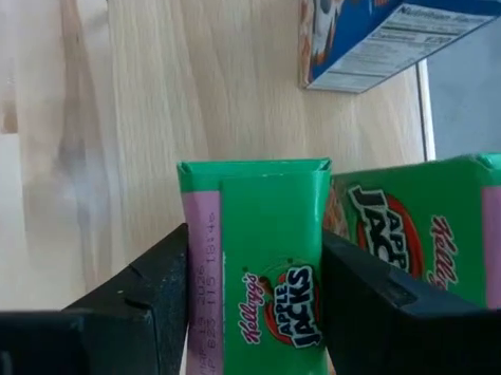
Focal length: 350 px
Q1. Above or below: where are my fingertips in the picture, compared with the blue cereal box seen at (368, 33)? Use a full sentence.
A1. In the picture, the fingertips are below the blue cereal box seen at (368, 33).

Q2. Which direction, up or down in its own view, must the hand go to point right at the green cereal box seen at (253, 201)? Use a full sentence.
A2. Going by the hand-eye camera, the hand must shift toward the green cereal box seen at (253, 201) up.

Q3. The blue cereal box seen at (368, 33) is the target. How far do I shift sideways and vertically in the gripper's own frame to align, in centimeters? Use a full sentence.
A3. To center the blue cereal box seen at (368, 33) on the tool axis, the gripper moves 4.8 centimeters right and 6.4 centimeters up.

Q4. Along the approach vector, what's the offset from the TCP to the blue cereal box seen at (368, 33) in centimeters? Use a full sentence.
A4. Along where the gripper points, the separation between its tips and the blue cereal box seen at (368, 33) is 5.6 centimeters.

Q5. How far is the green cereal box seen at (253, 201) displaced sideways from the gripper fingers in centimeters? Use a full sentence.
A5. Measured left/right from the fingertips, the green cereal box seen at (253, 201) sits 0.3 centimeters left.

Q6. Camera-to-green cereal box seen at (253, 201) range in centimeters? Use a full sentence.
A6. Measured from the camera, the green cereal box seen at (253, 201) is 8.4 centimeters away.

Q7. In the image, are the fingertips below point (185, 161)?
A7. Yes.

